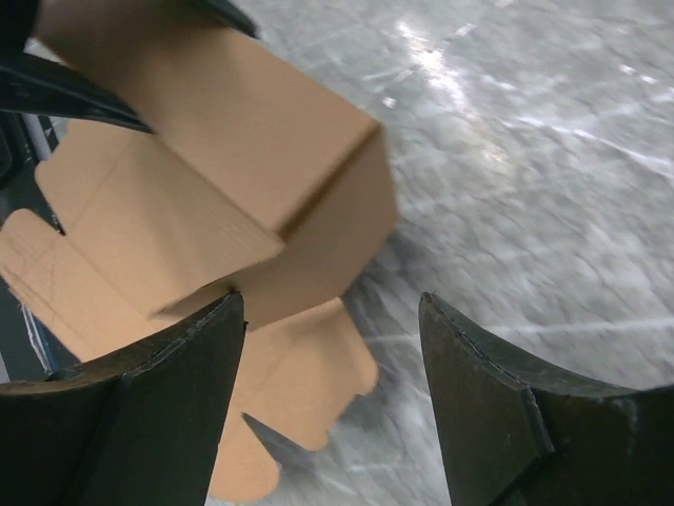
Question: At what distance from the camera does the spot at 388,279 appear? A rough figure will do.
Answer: 25 cm

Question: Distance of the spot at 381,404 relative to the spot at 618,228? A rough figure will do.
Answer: 16 cm

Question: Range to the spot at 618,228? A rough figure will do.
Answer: 20 cm

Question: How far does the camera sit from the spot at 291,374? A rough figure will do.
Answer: 23 cm

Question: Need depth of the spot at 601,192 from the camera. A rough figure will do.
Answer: 21 cm

